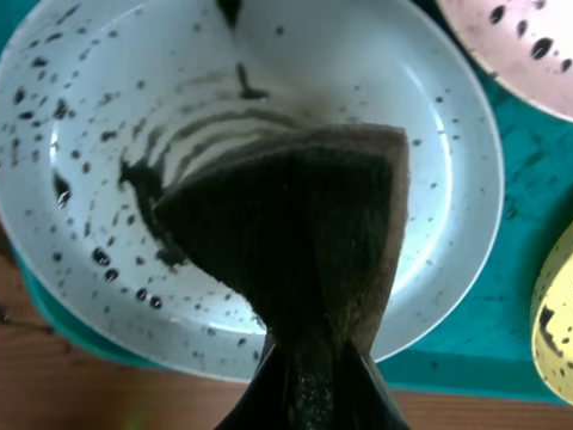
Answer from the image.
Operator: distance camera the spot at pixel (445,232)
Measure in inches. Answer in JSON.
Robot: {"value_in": 6.4}
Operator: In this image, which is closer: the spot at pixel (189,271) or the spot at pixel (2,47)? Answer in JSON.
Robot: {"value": "spot at pixel (2,47)"}
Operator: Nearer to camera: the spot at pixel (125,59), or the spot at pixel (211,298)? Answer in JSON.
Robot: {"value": "spot at pixel (125,59)"}
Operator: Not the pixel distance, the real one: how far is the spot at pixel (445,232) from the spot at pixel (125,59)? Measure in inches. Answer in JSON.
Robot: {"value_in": 5.5}
